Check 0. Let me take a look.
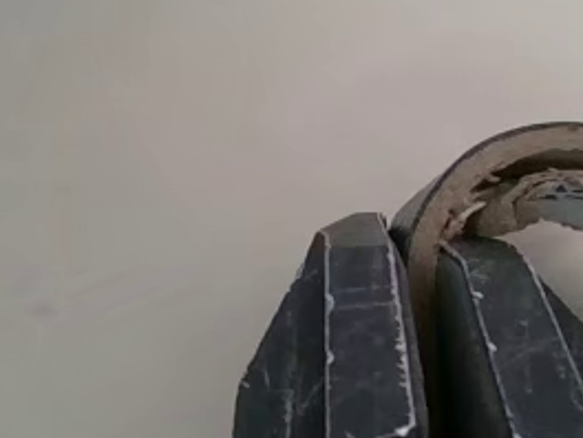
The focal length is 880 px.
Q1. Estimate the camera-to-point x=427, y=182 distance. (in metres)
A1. The depth is 0.108 m.

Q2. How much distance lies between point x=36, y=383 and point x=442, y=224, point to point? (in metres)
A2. That's roughly 0.051 m.

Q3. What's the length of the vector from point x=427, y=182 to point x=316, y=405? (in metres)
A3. Best guess: 0.050 m.

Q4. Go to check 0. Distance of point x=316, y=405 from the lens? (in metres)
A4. Looks like 0.065 m.

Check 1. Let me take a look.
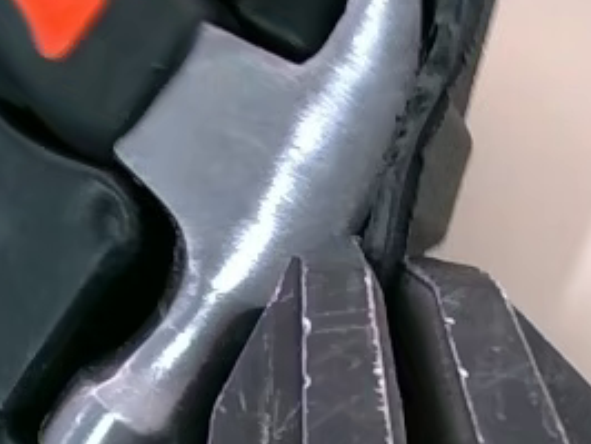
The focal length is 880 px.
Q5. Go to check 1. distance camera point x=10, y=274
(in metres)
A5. Approximately 0.104 m.

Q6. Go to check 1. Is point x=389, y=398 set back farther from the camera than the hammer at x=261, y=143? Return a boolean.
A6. false

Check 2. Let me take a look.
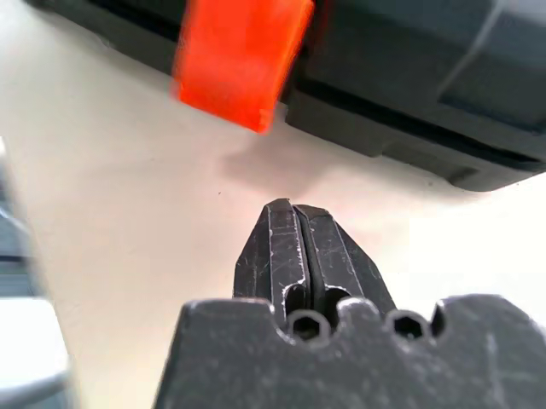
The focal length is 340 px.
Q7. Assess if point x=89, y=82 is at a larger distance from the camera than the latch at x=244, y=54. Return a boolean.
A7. true

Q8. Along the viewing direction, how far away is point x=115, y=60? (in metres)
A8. About 0.136 m.

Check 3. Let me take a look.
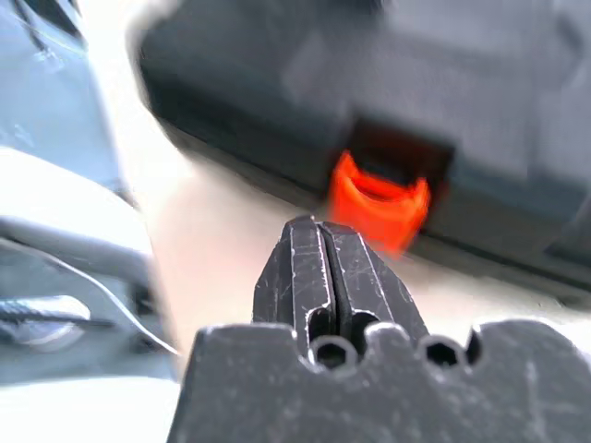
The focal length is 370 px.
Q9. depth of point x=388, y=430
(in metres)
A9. That's 0.037 m.

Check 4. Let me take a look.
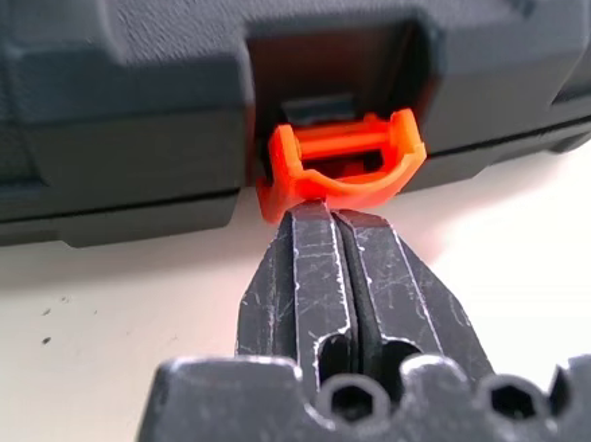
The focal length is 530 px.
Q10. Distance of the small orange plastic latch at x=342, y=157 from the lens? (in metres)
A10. The small orange plastic latch at x=342, y=157 sits about 0.101 m away.

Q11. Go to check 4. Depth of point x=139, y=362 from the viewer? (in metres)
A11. Maybe 0.122 m.

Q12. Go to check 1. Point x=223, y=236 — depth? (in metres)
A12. 0.099 m.

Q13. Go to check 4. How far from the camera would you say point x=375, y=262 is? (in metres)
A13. Its depth is about 0.074 m.

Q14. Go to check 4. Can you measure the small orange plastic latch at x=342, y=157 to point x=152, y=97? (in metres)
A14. That's roughly 0.037 m.

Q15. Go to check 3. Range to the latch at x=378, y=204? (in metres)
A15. Its depth is about 0.117 m.

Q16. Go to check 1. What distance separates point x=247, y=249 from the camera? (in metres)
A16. Close to 0.098 m.

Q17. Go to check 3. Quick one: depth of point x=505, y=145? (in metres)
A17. Close to 0.114 m.

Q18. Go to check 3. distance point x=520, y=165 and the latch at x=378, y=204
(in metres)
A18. Just about 0.044 m.

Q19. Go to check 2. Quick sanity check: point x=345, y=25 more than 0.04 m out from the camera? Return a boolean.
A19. true

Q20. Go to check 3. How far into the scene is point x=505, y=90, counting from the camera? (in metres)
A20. Estimated at 0.126 m.

